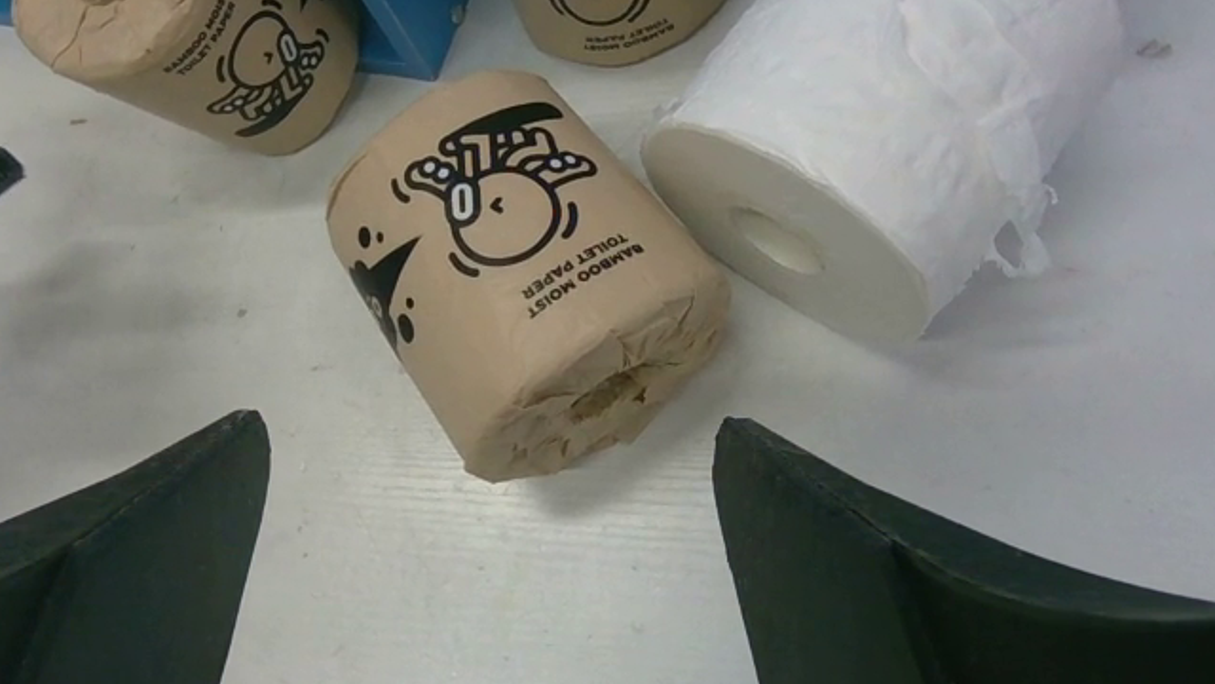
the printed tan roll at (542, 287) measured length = 6 inches
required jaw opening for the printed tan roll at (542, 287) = 4 inches
